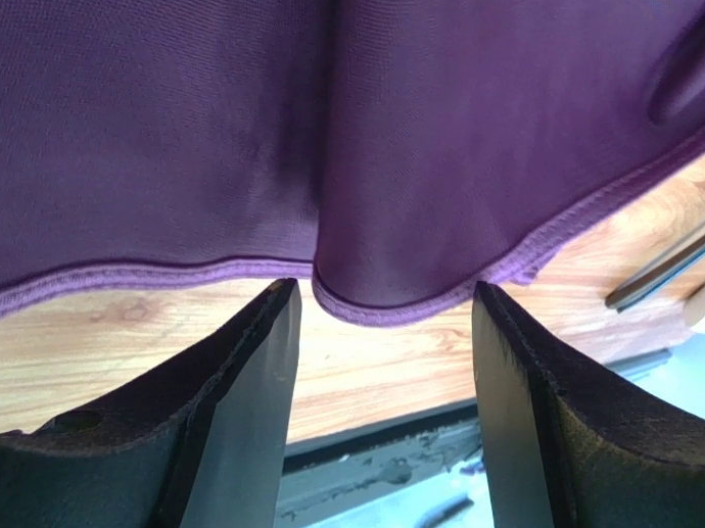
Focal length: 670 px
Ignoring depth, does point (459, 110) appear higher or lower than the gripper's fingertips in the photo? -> Higher.
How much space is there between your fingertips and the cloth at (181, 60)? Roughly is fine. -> 7 cm.
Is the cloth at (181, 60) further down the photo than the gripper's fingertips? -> No.
